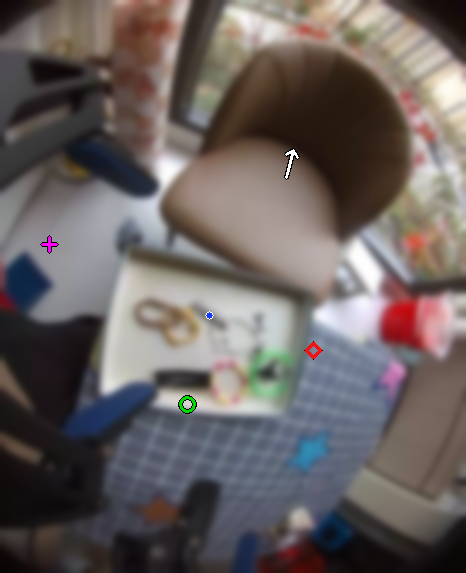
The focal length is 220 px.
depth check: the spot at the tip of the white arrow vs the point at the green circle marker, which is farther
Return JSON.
{"estimate": "spot at the tip of the white arrow"}
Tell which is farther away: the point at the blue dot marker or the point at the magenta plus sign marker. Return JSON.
{"estimate": "point at the magenta plus sign marker"}
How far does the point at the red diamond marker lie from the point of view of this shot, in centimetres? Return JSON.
{"estimate_cm": 36.7}
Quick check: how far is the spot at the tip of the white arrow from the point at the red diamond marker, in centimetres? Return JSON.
{"estimate_cm": 56.9}
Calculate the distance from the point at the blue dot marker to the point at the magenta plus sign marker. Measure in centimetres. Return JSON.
{"estimate_cm": 88.4}
